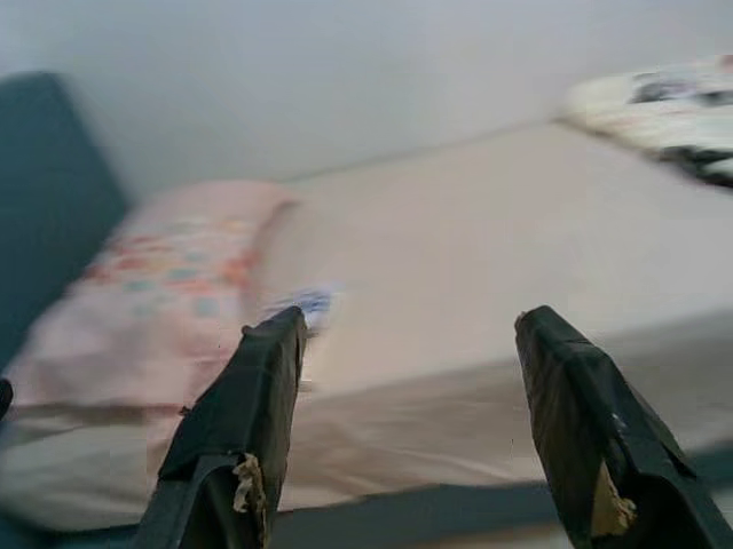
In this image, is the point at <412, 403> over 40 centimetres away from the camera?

Yes.

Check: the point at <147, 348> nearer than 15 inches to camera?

No.

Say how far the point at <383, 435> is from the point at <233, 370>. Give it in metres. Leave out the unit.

0.561

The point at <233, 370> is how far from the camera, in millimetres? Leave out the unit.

78

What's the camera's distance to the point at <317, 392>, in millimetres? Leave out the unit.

614

